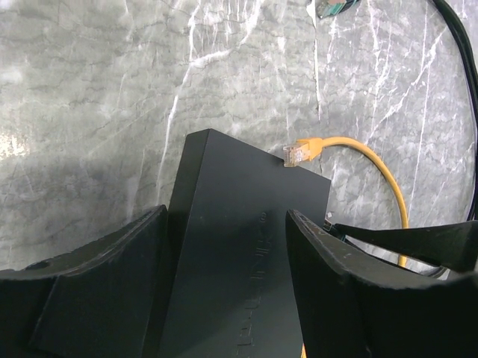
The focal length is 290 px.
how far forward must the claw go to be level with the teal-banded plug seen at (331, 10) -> Around 17.7 cm forward.
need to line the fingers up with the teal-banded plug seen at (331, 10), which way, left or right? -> The teal-banded plug seen at (331, 10)? right.
